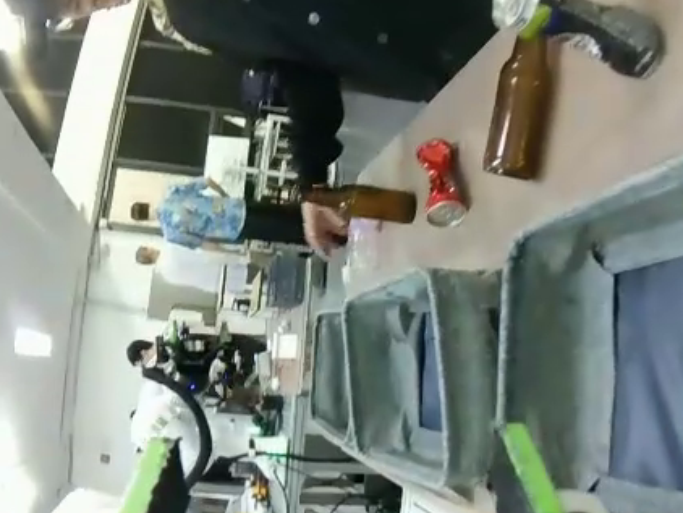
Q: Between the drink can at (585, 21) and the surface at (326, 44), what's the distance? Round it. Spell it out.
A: Fifty-five centimetres
